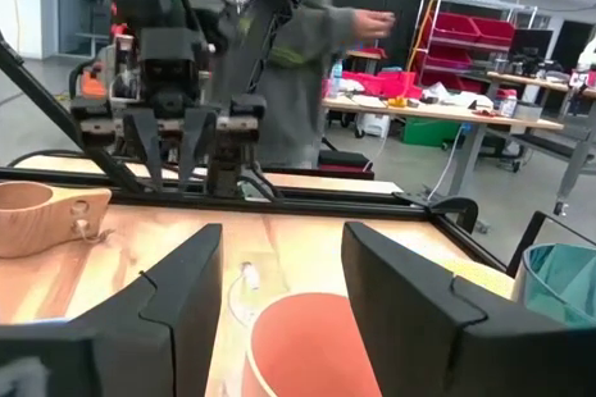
Work out how far the orange cup is from the camera's viewpoint. I need it in cm.
19.2

Which way and how far, horizontally and vertically, to line the fingers up with the orange cup (cm)? Use signs: + is right and up.
+2.0, -9.4

